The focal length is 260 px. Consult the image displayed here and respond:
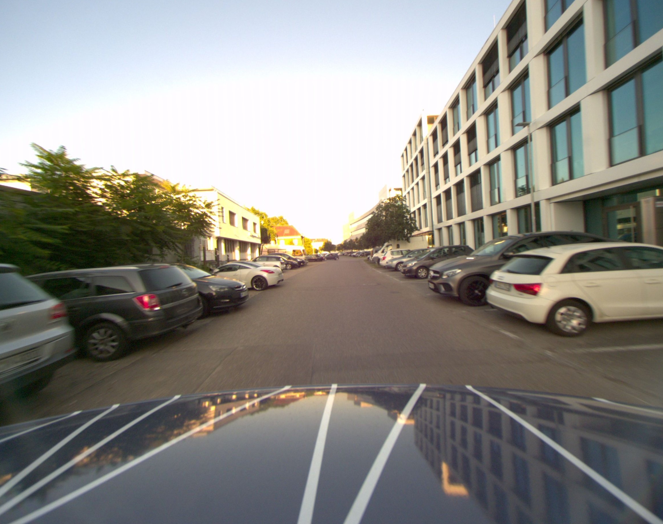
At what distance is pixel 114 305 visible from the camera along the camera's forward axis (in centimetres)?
415

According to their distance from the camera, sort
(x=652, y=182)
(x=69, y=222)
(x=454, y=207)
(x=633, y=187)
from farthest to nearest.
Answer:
(x=454, y=207) > (x=633, y=187) > (x=652, y=182) > (x=69, y=222)

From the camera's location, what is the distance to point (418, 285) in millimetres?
11666

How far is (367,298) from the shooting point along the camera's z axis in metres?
9.27

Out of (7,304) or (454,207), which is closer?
(7,304)

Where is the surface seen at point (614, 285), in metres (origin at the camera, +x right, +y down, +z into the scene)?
(4.37, 0.37, 3.98)

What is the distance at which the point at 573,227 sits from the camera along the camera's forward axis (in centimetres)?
1171

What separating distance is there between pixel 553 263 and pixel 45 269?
11.2 m

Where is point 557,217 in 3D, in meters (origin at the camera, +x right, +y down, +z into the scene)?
(10.36, -2.05, 11.77)

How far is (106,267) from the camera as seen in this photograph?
7.87 meters

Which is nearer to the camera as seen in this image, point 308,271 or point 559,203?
point 559,203

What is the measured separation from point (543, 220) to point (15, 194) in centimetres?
1893

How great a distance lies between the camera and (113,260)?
7667mm

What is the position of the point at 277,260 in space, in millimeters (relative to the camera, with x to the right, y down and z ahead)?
(-4414, -105, 21448)

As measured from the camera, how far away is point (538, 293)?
13.7 feet

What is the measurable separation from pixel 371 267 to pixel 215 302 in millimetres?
19034

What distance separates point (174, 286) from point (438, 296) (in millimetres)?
6306

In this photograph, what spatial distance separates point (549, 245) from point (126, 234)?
1297 cm

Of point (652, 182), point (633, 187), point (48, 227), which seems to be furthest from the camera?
point (633, 187)

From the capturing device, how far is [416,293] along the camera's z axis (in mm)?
9828

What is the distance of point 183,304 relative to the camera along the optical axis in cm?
500

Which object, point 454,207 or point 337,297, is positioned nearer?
point 337,297

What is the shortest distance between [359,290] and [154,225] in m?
7.94
